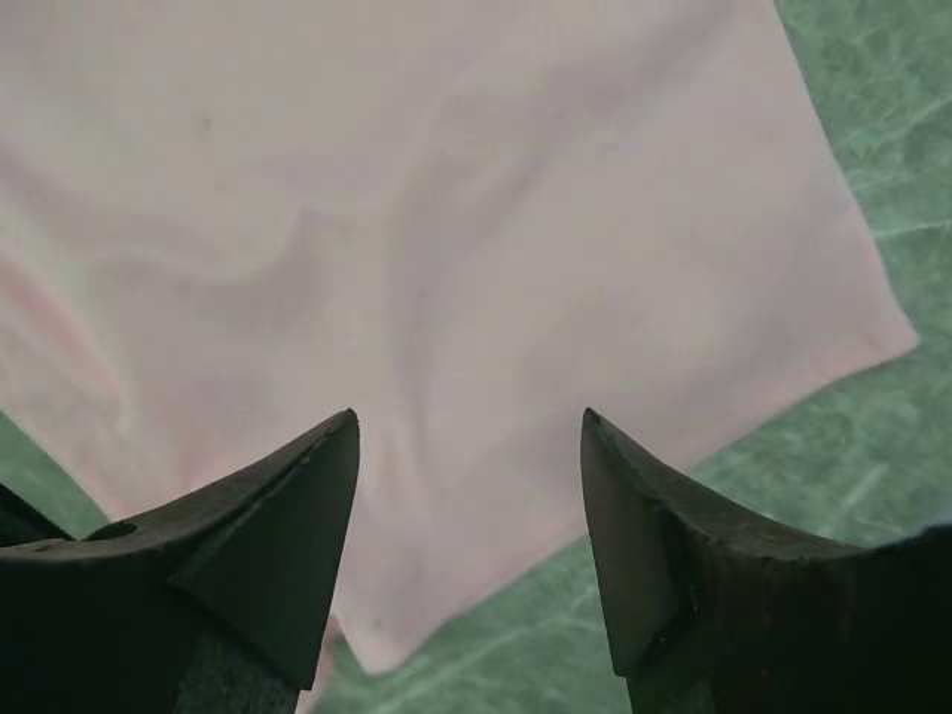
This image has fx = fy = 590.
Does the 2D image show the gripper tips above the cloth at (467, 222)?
no
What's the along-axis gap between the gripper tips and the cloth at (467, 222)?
139 mm
